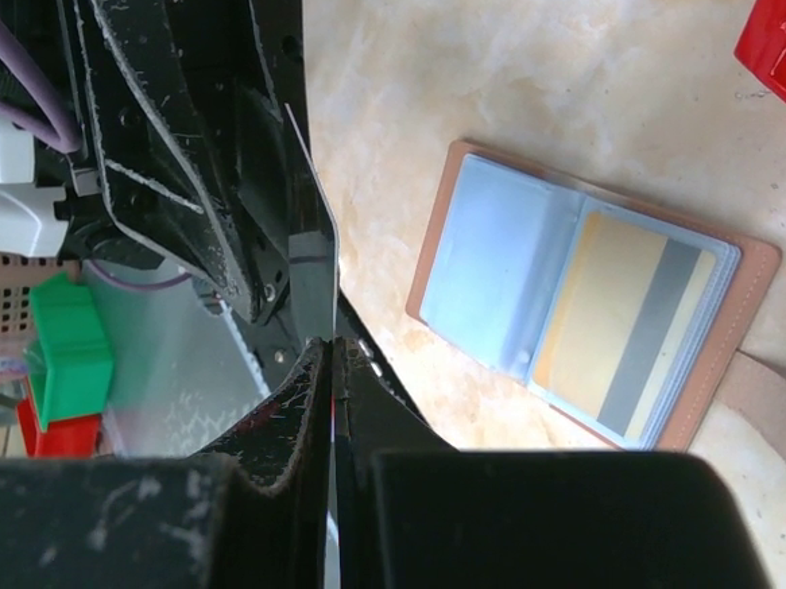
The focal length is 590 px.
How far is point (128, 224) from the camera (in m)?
0.20
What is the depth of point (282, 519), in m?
0.05
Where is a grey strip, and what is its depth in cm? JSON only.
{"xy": [678, 258], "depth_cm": 22.3}
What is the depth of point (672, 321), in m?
0.23
